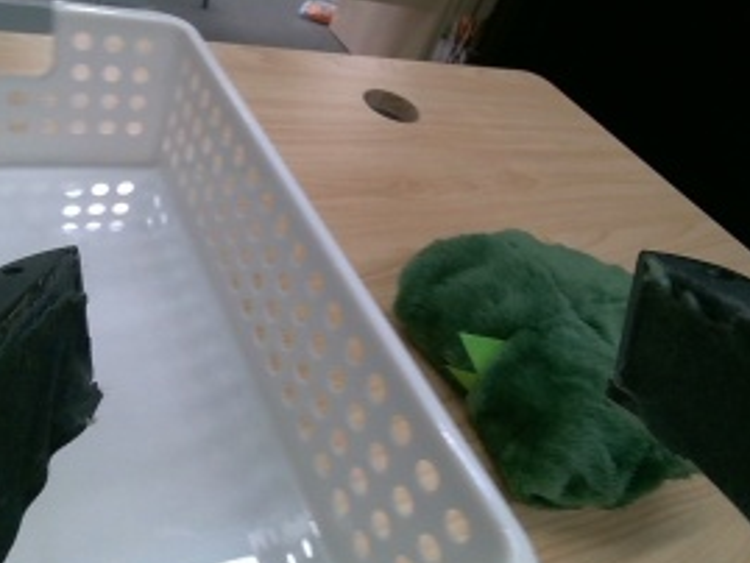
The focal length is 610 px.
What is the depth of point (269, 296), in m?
0.242
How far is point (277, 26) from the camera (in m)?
2.201
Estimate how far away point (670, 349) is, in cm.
8.4
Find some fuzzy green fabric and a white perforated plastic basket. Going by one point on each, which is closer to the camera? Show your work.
Fuzzy green fabric: pixel (503, 288), depth ~ 27.6 cm
White perforated plastic basket: pixel (269, 477), depth ~ 22.8 cm
Compare the depths: 22.8 < 27.6
Closer: white perforated plastic basket
